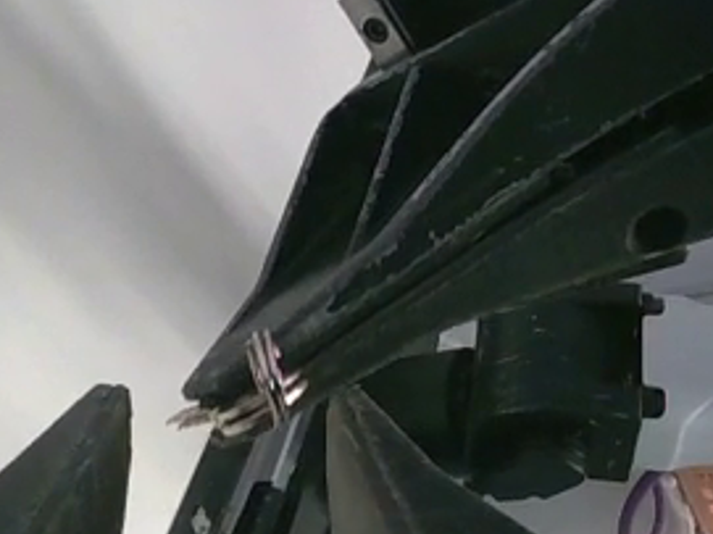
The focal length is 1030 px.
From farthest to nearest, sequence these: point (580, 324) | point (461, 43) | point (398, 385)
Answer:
1. point (398, 385)
2. point (580, 324)
3. point (461, 43)

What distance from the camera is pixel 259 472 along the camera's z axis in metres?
0.47

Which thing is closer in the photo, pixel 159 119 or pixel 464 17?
pixel 464 17

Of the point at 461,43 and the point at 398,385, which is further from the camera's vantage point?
the point at 398,385

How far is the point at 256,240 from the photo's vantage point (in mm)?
495

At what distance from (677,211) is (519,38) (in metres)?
0.04

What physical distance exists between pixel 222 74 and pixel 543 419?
222mm

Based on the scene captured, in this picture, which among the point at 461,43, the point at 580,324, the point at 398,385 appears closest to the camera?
the point at 461,43

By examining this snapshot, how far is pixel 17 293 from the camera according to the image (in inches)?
14.24

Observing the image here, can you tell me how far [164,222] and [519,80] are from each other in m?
0.29

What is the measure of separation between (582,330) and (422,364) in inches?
3.29

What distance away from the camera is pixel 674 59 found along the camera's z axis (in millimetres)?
162

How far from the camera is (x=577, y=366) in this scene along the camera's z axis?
0.44 meters

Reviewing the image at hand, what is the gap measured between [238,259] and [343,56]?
0.18 metres

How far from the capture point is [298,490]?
0.47m

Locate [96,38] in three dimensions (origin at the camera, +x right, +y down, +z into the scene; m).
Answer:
(-0.111, -0.097, 0.426)

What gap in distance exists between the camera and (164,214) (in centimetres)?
44.0

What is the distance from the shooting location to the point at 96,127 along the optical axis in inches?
16.33

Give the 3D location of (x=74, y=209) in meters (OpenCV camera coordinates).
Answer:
(-0.111, -0.023, 0.395)

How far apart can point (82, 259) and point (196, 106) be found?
4.42 inches

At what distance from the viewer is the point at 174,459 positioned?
1.368 ft

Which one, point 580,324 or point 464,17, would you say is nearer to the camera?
point 464,17

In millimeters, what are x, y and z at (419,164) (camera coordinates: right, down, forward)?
(11, -19, 194)
